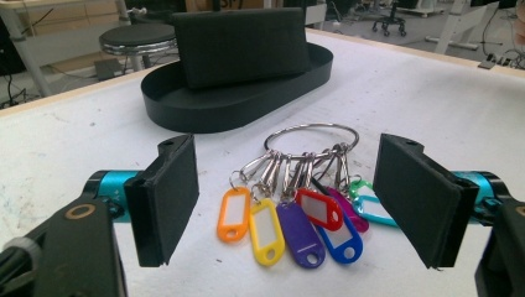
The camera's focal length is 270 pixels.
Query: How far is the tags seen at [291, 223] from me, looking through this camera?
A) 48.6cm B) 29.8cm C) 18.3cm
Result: C) 18.3cm
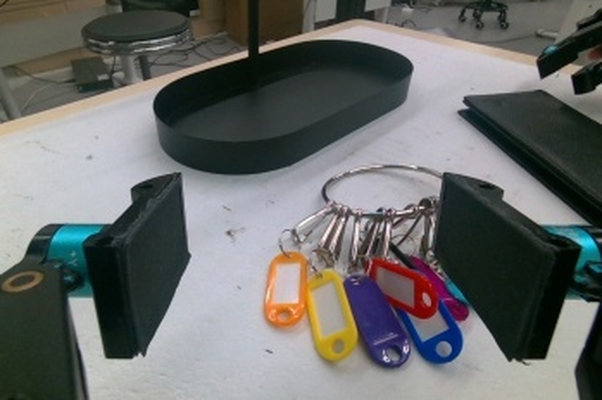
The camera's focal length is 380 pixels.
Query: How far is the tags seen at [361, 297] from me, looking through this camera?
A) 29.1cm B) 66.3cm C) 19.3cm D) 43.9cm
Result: C) 19.3cm
